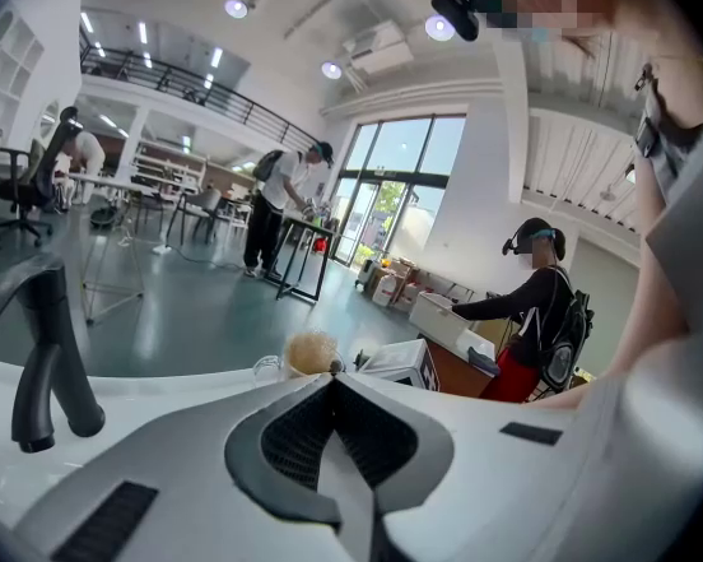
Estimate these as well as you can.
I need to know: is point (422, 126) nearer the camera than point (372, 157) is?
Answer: Yes
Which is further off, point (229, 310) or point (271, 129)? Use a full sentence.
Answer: For point (229, 310) versus point (271, 129), the deeper object is point (271, 129).
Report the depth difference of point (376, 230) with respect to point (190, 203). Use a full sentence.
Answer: Point (376, 230) sits deeper in the scene than point (190, 203), by 2.86 m.
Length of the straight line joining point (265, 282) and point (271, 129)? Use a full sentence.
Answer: The straight-line distance between point (265, 282) and point (271, 129) is 5.35 m.
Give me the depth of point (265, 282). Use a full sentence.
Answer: The z-distance from the camera to point (265, 282) is 1.91 m.
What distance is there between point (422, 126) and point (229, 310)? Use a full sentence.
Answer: From point (422, 126) to point (229, 310) it is 5.51 m.
